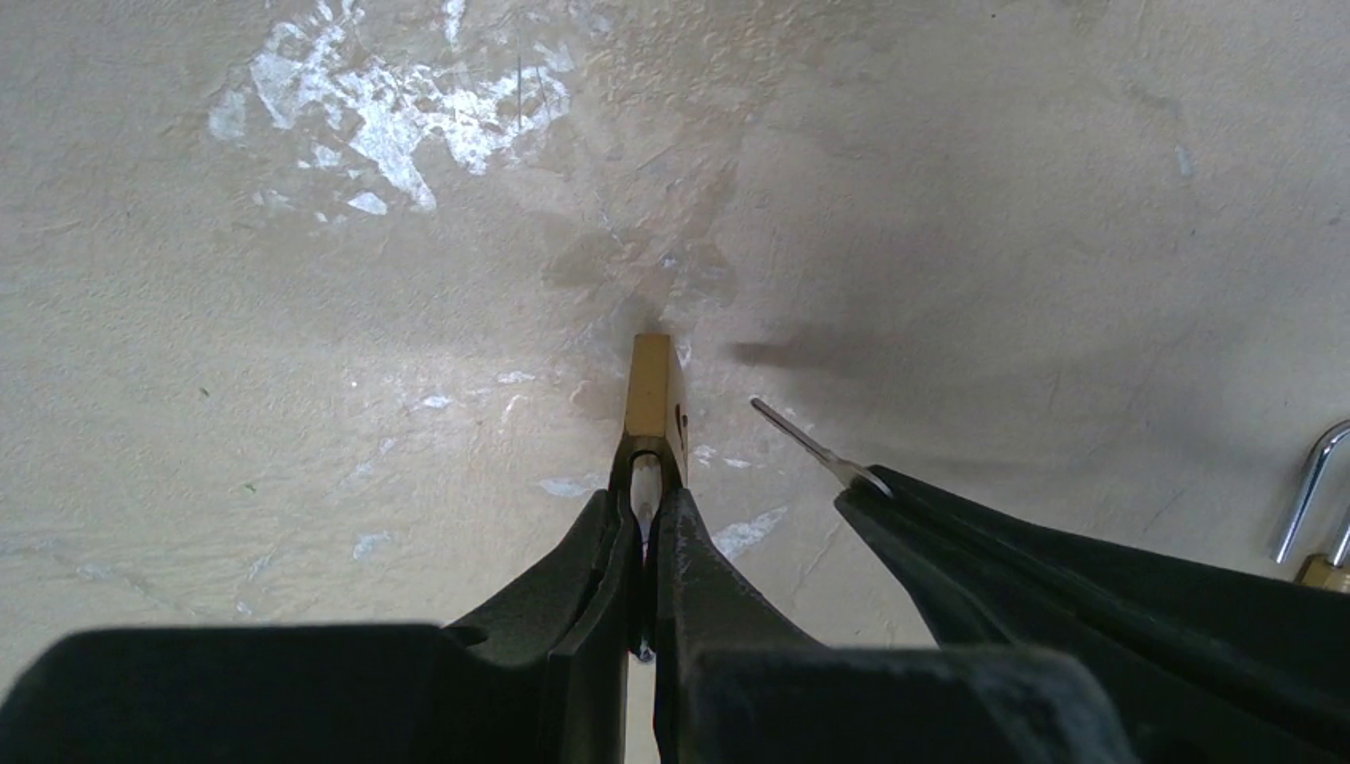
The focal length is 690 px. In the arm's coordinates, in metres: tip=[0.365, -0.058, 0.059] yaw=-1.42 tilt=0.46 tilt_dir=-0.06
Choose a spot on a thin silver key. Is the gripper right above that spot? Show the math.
Thin silver key: pixel (855, 476)
Spot straight below the gripper: (639, 415)
Error right in the picture ~ 0.051 m
Error up in the picture ~ -0.004 m
Picture right, in the arm's axes = (cos(yaw), sin(yaw)) = (cos(-1.42), sin(-1.42)) = (0.150, -0.989)
Picture up, in the arm's axes = (-sin(yaw), cos(yaw)) = (0.989, 0.150)
Move = error right * picture right + error up * picture up = 0.051 * (0.150, -0.989) + (-0.004) * (0.989, 0.150) = (0.004, -0.051) m
New position = tip + move = (0.365, -0.058) + (0.004, -0.051) = (0.369, -0.109) m
Distance to move = sqrt(0.004**2 + (-0.051)**2) = 0.051 m
Lined up (within 0.02 m)? 0.051 >= 0.02, so no
